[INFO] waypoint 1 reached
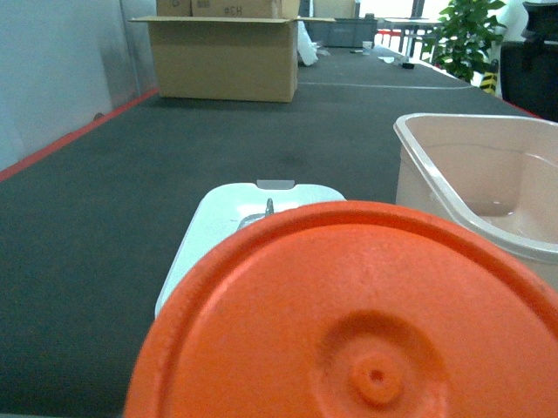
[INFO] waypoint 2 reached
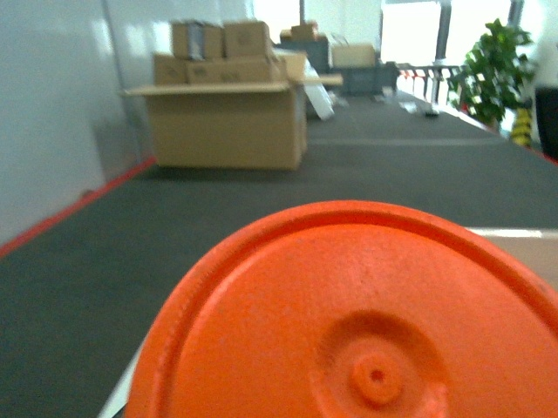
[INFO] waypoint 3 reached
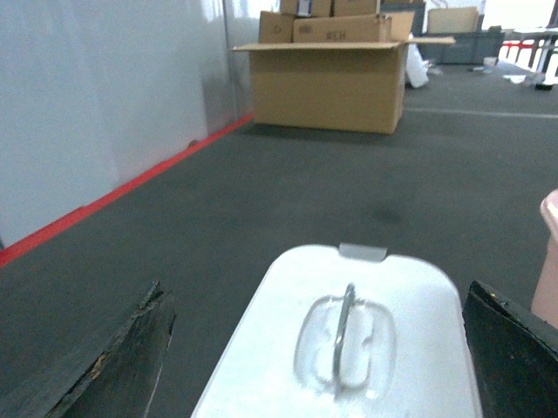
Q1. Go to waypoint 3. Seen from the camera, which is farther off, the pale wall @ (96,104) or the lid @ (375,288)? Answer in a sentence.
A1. The pale wall is further away.

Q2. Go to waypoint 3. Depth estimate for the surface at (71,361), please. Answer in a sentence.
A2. That's 0.069 m.

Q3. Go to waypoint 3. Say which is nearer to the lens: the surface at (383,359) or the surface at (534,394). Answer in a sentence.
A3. The surface at (534,394) is closer.

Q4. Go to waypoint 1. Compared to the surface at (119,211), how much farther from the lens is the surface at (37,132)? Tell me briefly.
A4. By about 0.242 m.

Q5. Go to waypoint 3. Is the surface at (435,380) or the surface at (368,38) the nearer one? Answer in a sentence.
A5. The closer one is the surface at (435,380).

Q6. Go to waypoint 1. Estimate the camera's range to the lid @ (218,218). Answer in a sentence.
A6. The camera is 0.515 m from the lid @ (218,218).

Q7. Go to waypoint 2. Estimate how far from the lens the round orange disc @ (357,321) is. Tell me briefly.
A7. 0.078 m from the camera.

